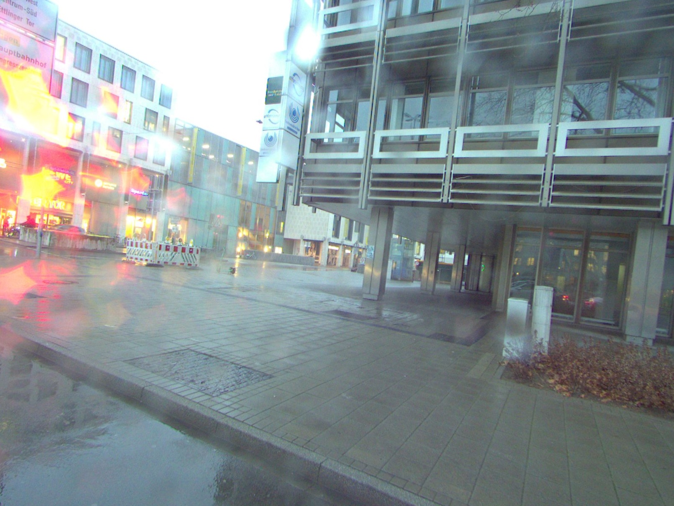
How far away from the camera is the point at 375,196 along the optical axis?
1284 cm

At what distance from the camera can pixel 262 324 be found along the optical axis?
25.0ft

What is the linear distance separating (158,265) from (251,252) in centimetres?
4241

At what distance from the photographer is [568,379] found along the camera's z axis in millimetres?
5939

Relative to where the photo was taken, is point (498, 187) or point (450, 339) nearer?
point (450, 339)

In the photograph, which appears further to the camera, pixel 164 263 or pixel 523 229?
pixel 164 263

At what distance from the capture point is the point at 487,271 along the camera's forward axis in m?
34.4

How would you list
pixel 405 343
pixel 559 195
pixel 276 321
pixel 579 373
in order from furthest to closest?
pixel 559 195 → pixel 276 321 → pixel 405 343 → pixel 579 373

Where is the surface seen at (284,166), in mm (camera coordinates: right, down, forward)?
(-1684, -2650, 13288)

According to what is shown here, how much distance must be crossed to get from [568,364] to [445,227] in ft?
39.4

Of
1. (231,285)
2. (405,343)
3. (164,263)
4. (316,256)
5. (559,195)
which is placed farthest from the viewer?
(316,256)

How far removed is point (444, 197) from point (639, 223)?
4.93 m

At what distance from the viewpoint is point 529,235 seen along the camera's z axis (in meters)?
14.7

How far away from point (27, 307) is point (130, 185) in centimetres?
4679

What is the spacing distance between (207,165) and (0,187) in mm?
26821

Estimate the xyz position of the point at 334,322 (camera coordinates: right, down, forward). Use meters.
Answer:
(-0.06, 1.44, 8.94)

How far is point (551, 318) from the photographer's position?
7303mm

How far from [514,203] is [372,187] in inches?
161

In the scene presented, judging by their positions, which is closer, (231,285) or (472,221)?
(231,285)

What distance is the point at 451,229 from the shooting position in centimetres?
1884

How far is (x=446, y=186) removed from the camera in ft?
38.9

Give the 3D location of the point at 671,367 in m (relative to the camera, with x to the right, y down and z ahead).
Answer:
(4.90, 1.62, 6.22)

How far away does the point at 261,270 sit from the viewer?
92.1 feet
